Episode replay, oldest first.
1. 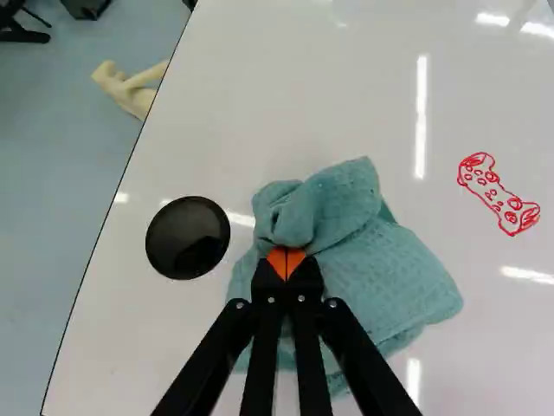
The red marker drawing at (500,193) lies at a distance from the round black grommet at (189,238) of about 35 centimetres.
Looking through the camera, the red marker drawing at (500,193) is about 23 centimetres away.
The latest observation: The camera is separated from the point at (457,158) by 24 centimetres.
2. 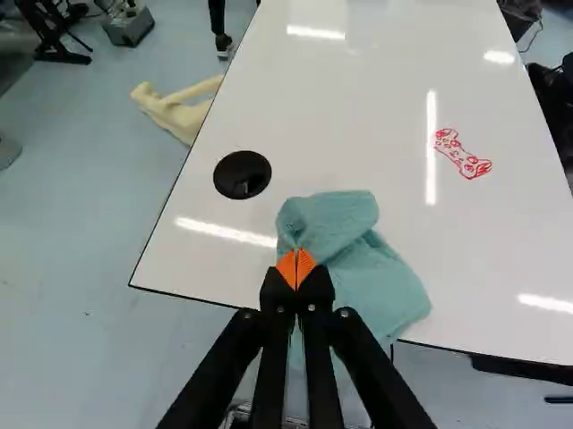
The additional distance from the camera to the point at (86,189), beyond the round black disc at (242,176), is 85 centimetres.
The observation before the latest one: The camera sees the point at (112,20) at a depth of 141 centimetres.
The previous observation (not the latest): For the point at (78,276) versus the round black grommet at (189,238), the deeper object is the point at (78,276).
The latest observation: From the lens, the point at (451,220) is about 29 centimetres away.
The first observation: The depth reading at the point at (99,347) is 19 centimetres.
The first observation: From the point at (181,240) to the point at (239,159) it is 11 centimetres.
